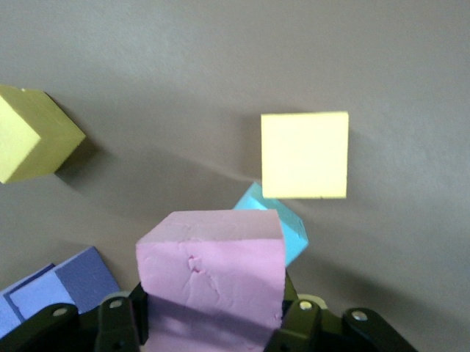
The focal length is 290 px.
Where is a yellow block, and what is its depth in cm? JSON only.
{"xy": [304, 154], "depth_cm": 20.2}
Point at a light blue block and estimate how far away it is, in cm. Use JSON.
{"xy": [291, 227], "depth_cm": 22.3}
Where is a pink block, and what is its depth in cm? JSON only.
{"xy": [210, 272], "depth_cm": 11.3}
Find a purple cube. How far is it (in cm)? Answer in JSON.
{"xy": [59, 290], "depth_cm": 25.8}
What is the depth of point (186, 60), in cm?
26.4
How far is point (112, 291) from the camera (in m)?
0.304
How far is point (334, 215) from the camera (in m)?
0.270
